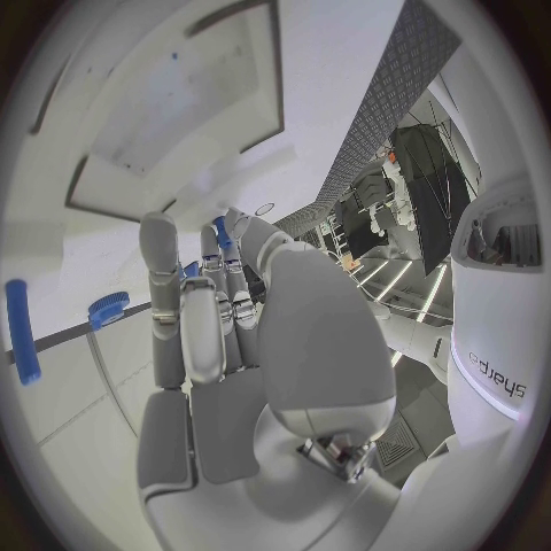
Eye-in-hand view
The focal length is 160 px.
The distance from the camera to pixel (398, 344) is 13.5 in.
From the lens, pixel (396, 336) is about 13.8 in away.
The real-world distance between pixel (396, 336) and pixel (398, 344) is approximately 0.9 in.
